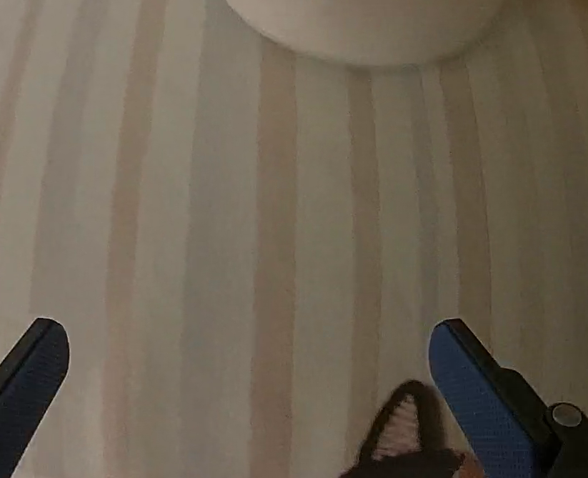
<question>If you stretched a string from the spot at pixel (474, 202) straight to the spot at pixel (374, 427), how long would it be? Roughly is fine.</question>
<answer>10 centimeters</answer>
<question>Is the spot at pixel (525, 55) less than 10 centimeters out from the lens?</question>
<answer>no</answer>
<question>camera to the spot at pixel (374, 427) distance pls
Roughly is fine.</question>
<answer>17 centimeters</answer>
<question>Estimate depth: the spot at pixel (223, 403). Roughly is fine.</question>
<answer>17 centimeters</answer>
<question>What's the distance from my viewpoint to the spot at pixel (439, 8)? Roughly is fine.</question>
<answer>16 centimeters</answer>
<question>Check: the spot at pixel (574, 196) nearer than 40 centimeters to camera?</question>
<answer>yes</answer>
